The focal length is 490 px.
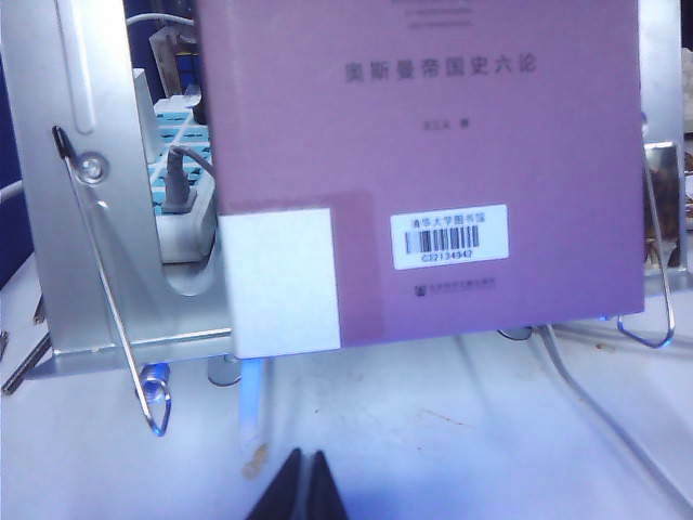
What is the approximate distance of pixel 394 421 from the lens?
242 mm

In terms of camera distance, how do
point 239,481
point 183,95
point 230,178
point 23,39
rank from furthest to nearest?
point 183,95
point 239,481
point 23,39
point 230,178

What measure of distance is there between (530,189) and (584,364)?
14.7cm

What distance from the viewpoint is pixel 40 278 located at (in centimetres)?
18.3

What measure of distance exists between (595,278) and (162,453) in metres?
0.201

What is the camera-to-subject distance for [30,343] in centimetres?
29.0

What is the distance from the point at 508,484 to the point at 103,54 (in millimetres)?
235

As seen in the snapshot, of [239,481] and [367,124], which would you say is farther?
[239,481]

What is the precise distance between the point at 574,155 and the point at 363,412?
155 millimetres

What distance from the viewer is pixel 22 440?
0.238 meters

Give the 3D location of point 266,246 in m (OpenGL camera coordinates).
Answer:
(-0.028, 0.005, -0.153)

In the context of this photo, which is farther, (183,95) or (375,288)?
(183,95)

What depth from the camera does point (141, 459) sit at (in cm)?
22.9

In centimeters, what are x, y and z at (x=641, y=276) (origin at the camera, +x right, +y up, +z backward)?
(10.1, -0.5, -17.4)

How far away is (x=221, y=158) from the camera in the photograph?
0.149 m

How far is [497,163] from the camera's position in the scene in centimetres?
16.1

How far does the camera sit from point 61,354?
0.186m

